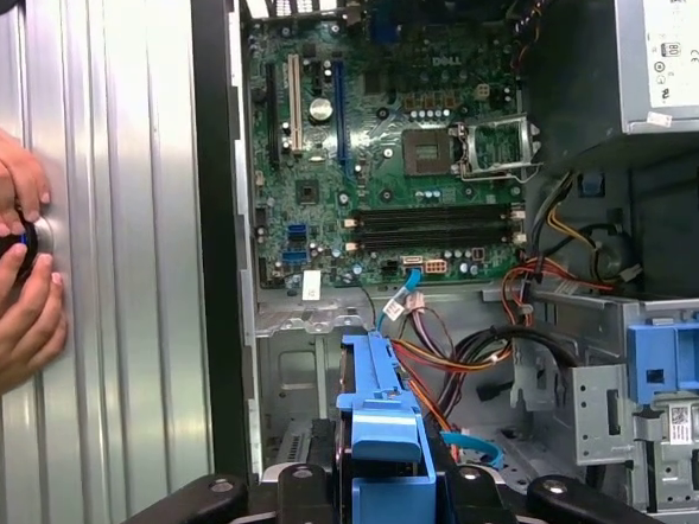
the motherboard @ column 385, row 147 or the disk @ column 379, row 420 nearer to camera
Closer: the disk

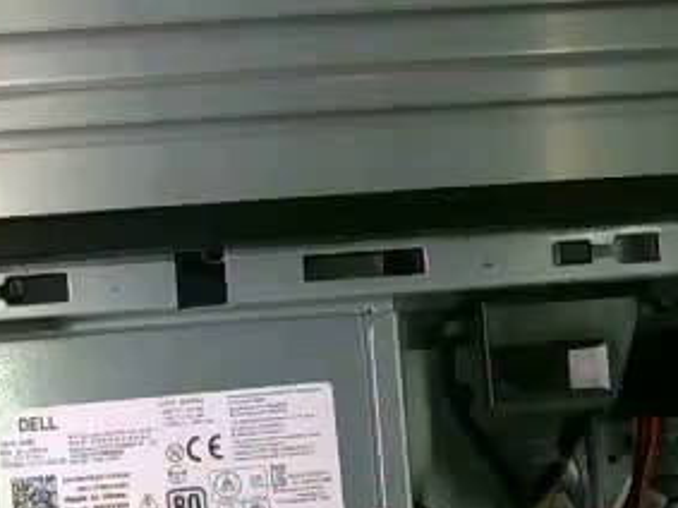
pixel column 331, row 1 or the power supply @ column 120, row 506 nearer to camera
Closer: the power supply @ column 120, row 506

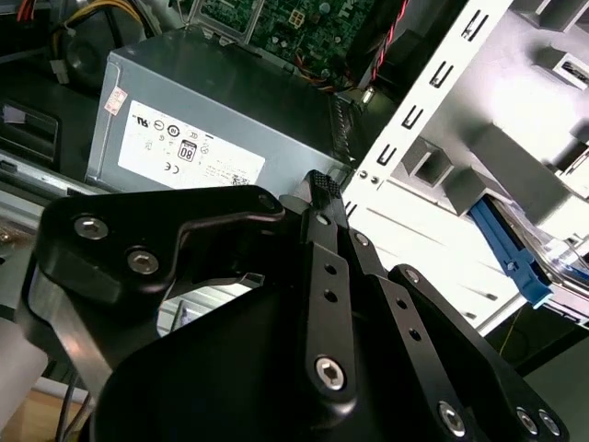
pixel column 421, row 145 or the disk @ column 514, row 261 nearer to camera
Closer: the disk @ column 514, row 261

